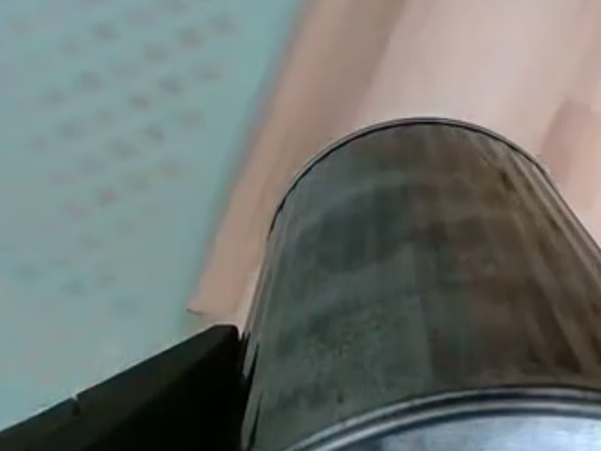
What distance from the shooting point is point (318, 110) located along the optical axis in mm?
342

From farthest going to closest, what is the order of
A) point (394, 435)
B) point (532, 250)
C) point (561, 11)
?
point (561, 11) > point (532, 250) > point (394, 435)

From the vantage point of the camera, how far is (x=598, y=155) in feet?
1.12

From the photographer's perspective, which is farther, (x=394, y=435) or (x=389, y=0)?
(x=389, y=0)

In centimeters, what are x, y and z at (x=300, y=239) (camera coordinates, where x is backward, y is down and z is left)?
(-10.6, 0.2, 0.0)

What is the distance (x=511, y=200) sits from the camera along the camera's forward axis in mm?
100

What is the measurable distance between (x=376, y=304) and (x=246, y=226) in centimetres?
27.4

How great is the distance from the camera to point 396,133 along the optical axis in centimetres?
12.4

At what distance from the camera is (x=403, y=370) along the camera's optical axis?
0.07 metres

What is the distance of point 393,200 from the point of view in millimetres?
101

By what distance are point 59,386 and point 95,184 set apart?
0.12 meters

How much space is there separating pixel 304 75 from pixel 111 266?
0.15 metres

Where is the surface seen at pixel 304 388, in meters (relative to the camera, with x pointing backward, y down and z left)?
(-0.072, 0.020, -0.001)

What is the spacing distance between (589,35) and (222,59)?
21.6cm

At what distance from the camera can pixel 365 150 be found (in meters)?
0.12

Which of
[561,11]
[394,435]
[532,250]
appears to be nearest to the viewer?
[394,435]

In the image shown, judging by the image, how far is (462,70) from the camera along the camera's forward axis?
33.8cm

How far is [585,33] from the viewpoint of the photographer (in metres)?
0.34

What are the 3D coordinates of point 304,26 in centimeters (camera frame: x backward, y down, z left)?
(-33.7, -11.1, -0.3)

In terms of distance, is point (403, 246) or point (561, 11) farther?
point (561, 11)

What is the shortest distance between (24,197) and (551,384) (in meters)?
0.34

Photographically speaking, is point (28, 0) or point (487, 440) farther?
point (28, 0)

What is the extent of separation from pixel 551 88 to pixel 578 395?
0.32 m
